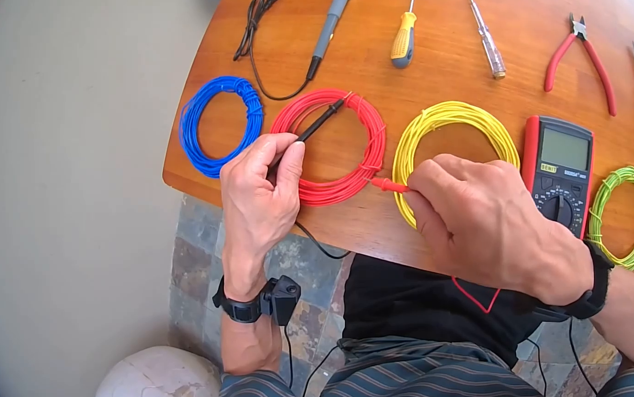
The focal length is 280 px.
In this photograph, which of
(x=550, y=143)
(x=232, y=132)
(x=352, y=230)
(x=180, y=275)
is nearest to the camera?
(x=550, y=143)

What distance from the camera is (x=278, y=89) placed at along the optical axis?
1.117ft

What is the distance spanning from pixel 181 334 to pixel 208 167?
1433 mm

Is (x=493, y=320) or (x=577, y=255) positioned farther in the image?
(x=493, y=320)

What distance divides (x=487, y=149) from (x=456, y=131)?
1.61 inches

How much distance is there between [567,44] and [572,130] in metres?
0.13

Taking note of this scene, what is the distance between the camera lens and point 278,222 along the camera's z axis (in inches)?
10.48

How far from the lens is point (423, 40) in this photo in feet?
0.92

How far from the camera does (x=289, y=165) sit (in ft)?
0.92

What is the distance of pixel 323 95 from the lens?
0.30 m

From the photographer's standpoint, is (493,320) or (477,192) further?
(493,320)

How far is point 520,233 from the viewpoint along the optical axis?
0.15 m

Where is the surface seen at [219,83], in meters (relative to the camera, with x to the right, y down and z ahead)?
(-0.142, -0.156, 0.356)

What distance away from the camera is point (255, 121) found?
0.34 metres

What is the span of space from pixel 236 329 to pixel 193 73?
383mm

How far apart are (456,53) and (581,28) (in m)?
0.20

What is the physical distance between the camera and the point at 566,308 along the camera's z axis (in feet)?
0.46

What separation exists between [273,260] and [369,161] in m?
0.94

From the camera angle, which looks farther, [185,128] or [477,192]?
[185,128]

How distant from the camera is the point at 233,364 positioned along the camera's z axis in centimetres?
31.2

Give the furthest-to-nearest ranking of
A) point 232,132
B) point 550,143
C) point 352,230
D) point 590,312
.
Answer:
1. point 232,132
2. point 352,230
3. point 550,143
4. point 590,312

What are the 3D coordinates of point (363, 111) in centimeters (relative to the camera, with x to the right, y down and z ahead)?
(4.8, -9.3, 28.8)

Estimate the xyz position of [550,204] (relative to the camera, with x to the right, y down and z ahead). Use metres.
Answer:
(0.230, 0.011, 0.211)
